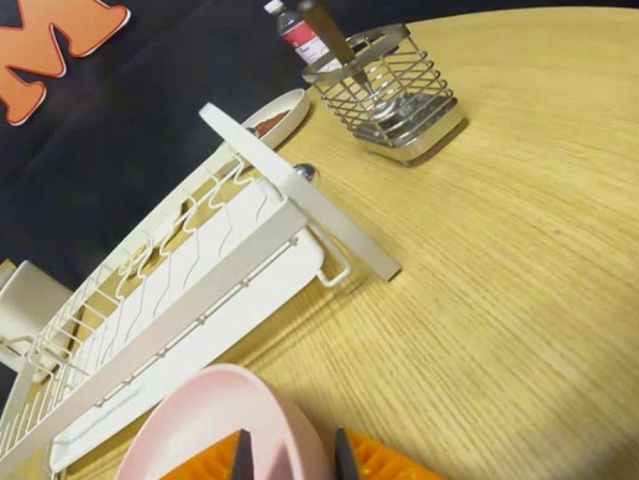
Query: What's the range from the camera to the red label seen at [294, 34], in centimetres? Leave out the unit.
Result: 55.9
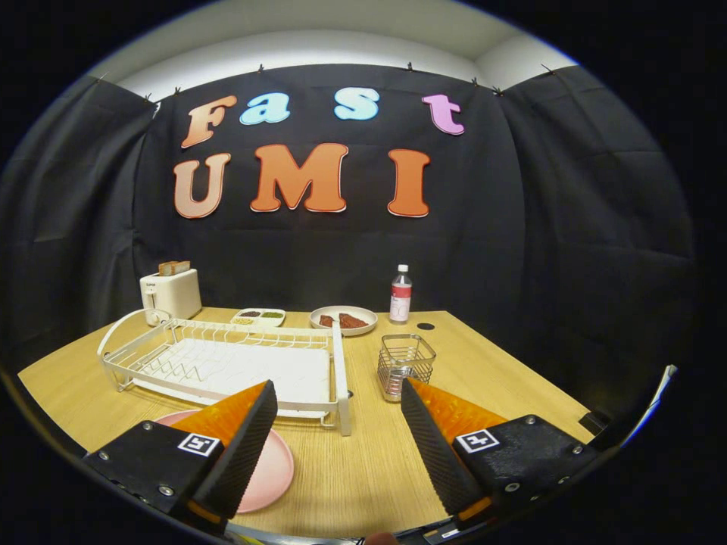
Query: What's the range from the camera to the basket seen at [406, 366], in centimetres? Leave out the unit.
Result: 33.6
